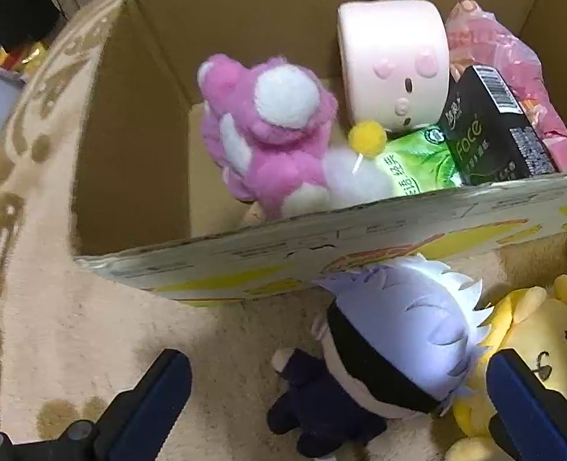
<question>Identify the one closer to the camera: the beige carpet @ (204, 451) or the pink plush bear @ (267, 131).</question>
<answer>The pink plush bear.</answer>
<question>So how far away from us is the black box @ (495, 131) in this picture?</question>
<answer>Roughly 13.0 centimetres.</answer>
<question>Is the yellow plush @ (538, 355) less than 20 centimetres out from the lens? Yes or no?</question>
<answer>Yes.</answer>
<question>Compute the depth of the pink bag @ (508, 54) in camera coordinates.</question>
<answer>Roughly 13.5 centimetres.</answer>
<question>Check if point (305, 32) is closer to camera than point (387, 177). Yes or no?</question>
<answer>No.</answer>
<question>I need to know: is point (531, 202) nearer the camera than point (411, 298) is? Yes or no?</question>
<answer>Yes.</answer>
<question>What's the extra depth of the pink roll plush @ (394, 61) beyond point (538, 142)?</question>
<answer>Roughly 2.9 centimetres.</answer>
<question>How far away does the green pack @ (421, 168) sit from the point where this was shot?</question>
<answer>Roughly 17.0 centimetres.</answer>
